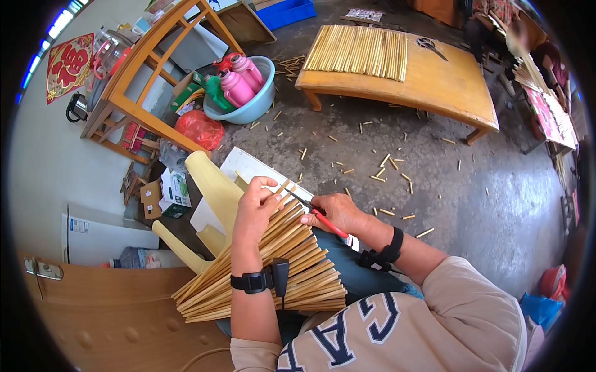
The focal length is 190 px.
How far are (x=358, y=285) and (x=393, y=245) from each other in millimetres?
103

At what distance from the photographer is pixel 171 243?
0.422 meters

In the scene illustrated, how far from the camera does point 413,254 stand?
0.282 m

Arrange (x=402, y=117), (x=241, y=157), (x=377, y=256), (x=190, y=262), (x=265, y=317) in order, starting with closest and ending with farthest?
1. (x=265, y=317)
2. (x=377, y=256)
3. (x=190, y=262)
4. (x=241, y=157)
5. (x=402, y=117)

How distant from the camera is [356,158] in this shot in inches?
33.52

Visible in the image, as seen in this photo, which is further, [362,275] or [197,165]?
[197,165]

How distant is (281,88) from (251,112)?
0.286 metres

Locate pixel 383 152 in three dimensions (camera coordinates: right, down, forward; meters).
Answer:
(0.389, -0.144, 0.820)

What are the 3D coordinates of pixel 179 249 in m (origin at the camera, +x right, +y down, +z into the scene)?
(-0.318, 0.175, 0.414)

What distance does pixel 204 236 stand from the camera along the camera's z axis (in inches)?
26.46

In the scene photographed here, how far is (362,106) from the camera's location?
0.916 meters

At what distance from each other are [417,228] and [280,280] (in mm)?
670

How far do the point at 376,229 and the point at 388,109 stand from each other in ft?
2.613

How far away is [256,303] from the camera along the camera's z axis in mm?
258

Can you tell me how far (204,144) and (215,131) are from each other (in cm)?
10.5

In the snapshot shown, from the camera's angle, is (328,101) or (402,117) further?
(328,101)

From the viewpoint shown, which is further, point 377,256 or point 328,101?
point 328,101

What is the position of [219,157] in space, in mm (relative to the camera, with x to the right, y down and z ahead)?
(-488, -157, 1085)

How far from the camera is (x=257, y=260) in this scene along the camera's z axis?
28.9cm

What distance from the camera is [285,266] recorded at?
0.996 feet

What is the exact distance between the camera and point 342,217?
12.80 inches

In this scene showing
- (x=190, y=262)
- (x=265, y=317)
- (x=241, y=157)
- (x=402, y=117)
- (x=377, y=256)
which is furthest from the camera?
(x=402, y=117)

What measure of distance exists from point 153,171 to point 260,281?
159.6 centimetres
